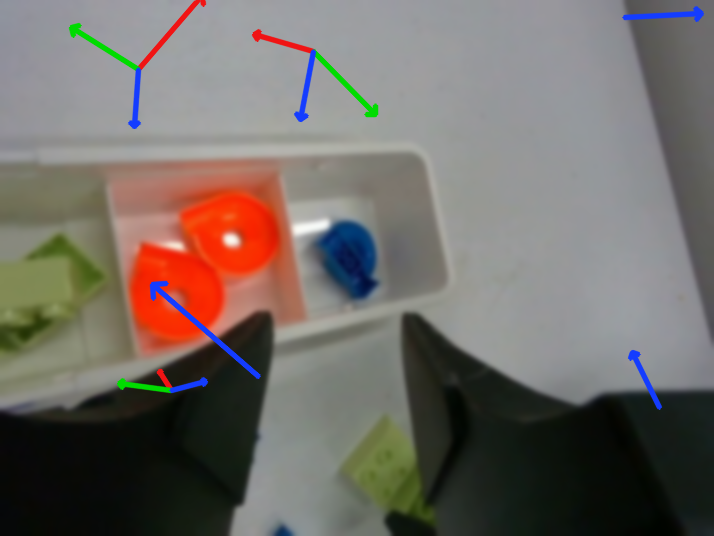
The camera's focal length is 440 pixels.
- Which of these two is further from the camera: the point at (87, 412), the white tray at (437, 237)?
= white tray at (437, 237)
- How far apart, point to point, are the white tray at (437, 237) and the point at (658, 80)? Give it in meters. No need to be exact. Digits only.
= 0.47
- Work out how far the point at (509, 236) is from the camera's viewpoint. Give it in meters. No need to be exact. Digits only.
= 0.38
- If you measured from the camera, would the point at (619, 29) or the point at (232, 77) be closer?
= point at (232, 77)
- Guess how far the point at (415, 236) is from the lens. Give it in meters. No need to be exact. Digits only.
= 0.28
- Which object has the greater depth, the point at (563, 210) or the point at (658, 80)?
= point at (658, 80)
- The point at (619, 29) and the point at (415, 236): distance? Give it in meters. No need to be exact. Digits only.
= 0.44
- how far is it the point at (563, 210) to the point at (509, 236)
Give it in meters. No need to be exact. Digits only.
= 0.08
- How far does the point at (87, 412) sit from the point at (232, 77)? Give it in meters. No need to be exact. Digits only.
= 0.27
